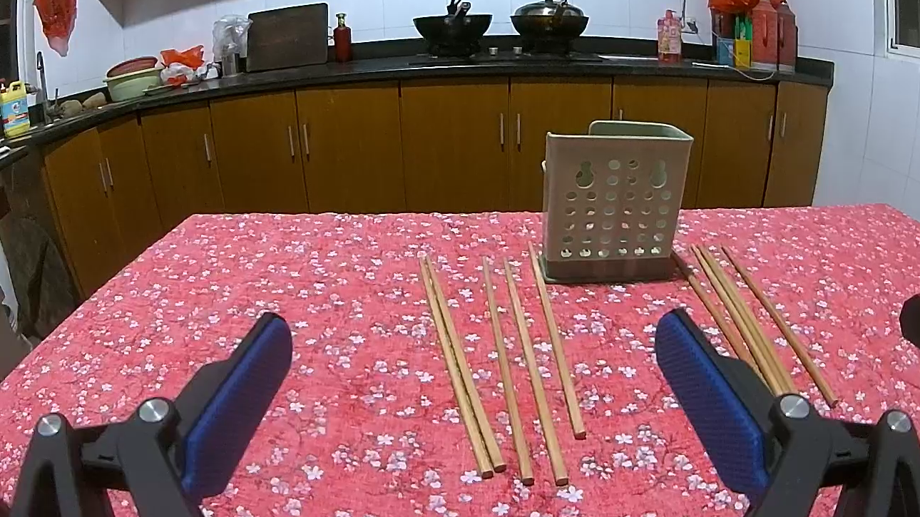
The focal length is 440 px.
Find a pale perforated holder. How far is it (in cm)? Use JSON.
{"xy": [614, 208], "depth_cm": 38.4}
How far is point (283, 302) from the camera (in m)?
0.375
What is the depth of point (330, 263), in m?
0.450
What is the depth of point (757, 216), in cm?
54.7
